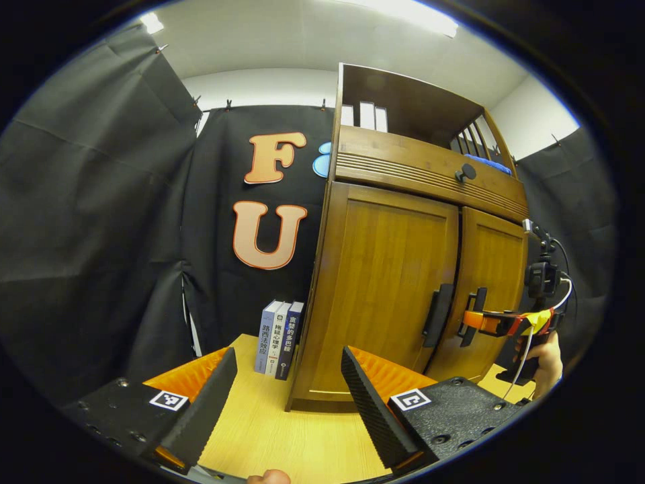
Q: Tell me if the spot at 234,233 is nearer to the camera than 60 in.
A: yes
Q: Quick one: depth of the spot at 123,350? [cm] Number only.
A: 39.9
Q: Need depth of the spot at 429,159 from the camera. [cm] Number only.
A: 39.6
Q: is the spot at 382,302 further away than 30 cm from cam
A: yes
